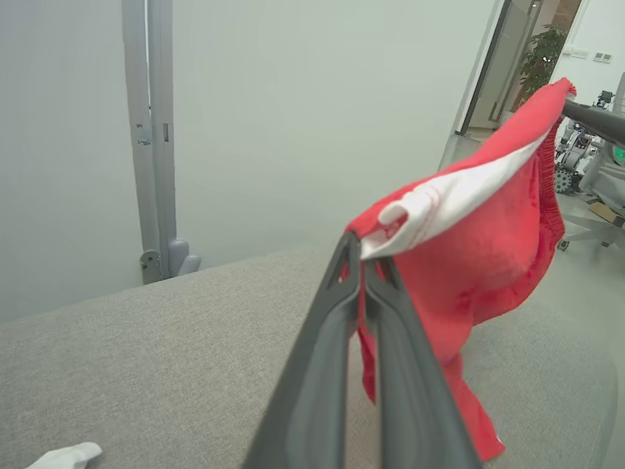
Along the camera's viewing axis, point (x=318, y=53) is 59.2 cm out.
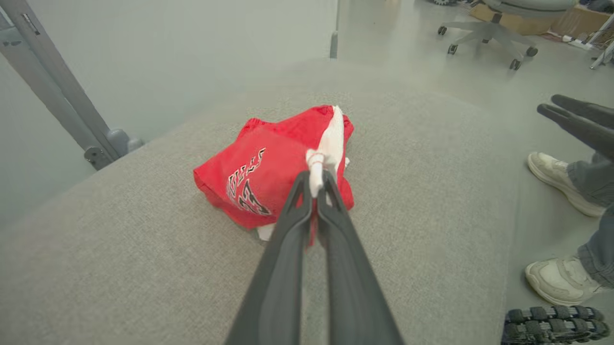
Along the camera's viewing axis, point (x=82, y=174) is 49.6 cm out.
